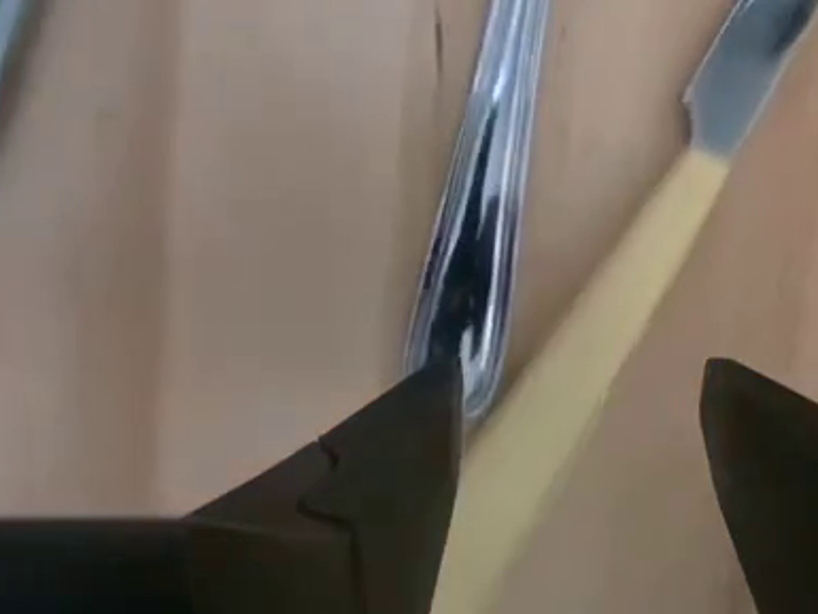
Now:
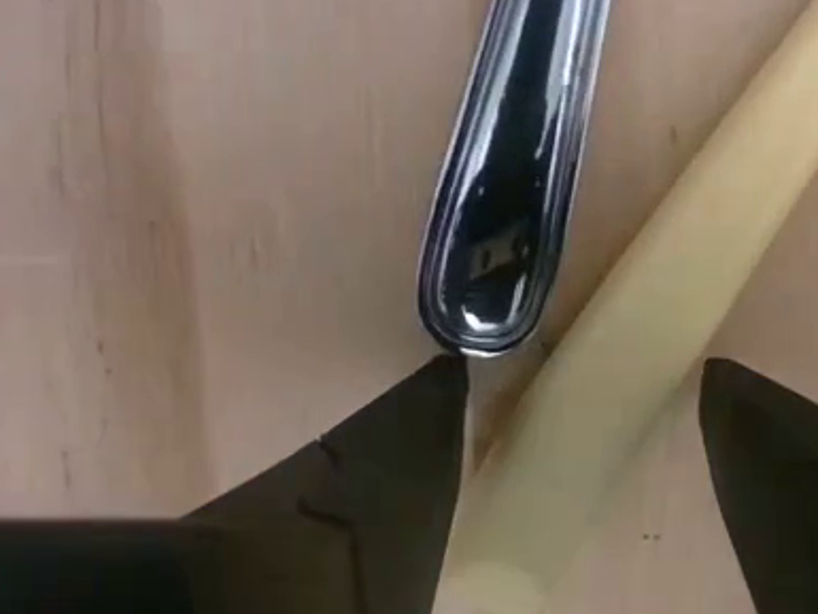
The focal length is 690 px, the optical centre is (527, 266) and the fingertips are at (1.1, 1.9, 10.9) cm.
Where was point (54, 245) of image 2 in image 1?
[60, 302]
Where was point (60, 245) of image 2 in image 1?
[66, 303]
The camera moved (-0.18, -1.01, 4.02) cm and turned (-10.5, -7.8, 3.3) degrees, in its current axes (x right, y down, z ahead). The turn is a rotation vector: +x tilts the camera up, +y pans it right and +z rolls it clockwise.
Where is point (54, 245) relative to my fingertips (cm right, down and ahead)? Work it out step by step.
Match in image 1: (60, 302)
Lens distortion: small
Corrected for the turn = (60, 302) rotated by (10.5, 7.8, -3.3) degrees = (184, 199)
Disparity in x = 184 − 54 = 130 px
Pixels from centre = 184 − 527 = -343 px
Depth = (focal length × move right − pixels from centre × move ahead) / disparity = (690 × (-0.18) − (-343) × 4.02) / 130 = (-124.2 − (-1378.86)) / 130 = 1254.66 / 130 = 9.7 cm
Right of the camera = (x − centre x) × depth / focal length = (54 − 527) × 9.7 / 690 = -6.6 cm
Down from the camera = (y − centre y) × depth / focal length = (245 − 266) × 9.7 / 690 = -0.3 cm
From the fingertips = (right, down, depth) − fingertips = (-6.6, -0.3, 9.7) − (1.1, 1.9, 10.9) = (-7.7, -2.2, -1.2) cm
Between the fingers? no
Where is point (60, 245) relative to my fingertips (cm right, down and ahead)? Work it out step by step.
Match in image 1: (66, 303)
Lens distortion: small
Corrected for the turn = (66, 303) rotated by (10.5, 7.8, -3.3) degrees = (189, 200)
Disparity in x = 189 − 60 = 129 px
Pixels from centre = 189 − 527 = -338 px
Depth = (focal length × move right − pixels from centre × move ahead) / disparity = (690 × (-0.18) − (-338) × 4.02) / 129 = (-124.2 − (-1358.76)) / 129 = 1234.56 / 129 = 9.6 cm
Right of the camera = (x − centre x) × depth / focal length = (60 − 527) × 9.6 / 690 = -6.5 cm
Down from the camera = (y − centre y) × depth / focal length = (245 − 266) × 9.6 / 690 = -0.3 cm
From the fingertips = (right, down, depth) − fingertips = (-6.5, -0.3, 9.6) − (1.1, 1.9, 10.9) = (-7.6, -2.2, -1.3) cm
Between the fingers? no
